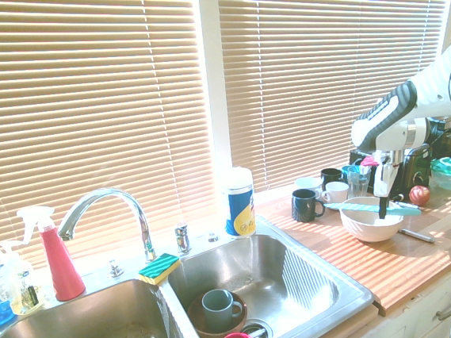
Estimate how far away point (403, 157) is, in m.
0.862
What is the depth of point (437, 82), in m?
0.538
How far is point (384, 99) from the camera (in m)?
0.655
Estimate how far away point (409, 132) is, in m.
0.738
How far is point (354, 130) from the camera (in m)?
0.773
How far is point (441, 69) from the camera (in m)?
0.518
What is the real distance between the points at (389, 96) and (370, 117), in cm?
7.7
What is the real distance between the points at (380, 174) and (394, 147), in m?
0.085
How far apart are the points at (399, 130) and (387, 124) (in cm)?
10.4
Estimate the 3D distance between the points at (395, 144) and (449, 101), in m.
0.220
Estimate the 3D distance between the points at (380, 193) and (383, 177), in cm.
4.6
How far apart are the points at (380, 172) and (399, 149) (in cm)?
7.8
